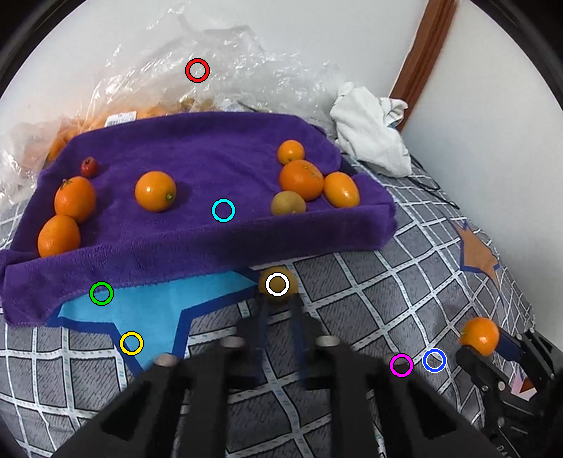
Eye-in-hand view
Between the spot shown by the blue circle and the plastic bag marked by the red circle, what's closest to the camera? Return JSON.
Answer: {"answer": "spot shown by the blue circle"}
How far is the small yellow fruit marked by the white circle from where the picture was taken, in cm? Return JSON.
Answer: {"answer_cm": 12.6}
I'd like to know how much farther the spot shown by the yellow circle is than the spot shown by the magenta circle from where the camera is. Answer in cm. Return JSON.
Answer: {"answer_cm": 3.6}
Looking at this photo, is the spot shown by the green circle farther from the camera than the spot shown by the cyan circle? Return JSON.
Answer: {"answer": false}
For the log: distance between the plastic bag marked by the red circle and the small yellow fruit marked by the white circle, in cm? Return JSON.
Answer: {"answer_cm": 36.1}
